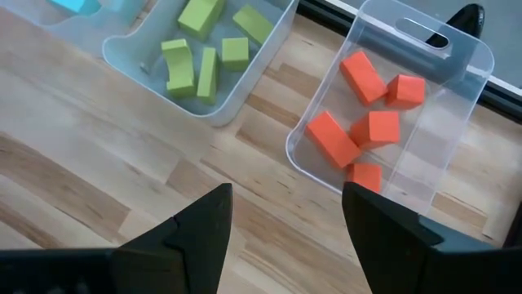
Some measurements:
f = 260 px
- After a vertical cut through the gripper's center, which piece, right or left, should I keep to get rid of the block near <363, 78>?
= left
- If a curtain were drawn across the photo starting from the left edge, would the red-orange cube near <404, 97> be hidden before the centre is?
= no
